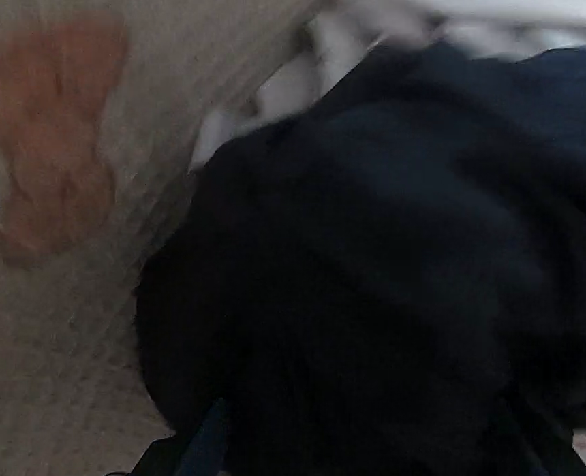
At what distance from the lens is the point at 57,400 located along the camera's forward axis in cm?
13.4

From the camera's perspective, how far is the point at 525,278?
2.74 inches

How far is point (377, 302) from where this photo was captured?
81mm

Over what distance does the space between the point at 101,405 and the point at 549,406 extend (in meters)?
0.15

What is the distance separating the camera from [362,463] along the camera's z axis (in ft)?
0.30

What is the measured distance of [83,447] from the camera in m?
0.14

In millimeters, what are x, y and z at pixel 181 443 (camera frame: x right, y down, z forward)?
(-26, 44, 83)

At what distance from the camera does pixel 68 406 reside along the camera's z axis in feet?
0.45

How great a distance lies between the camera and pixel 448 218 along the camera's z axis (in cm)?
7.3

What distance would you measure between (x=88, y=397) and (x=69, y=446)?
2.7cm

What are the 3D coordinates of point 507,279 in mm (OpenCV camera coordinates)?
(40, 7, 70)

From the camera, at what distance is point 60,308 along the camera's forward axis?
0.13 m

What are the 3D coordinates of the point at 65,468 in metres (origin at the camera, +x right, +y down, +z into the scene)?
(-0.102, 0.092, 0.140)

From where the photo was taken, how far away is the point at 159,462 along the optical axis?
0.249ft
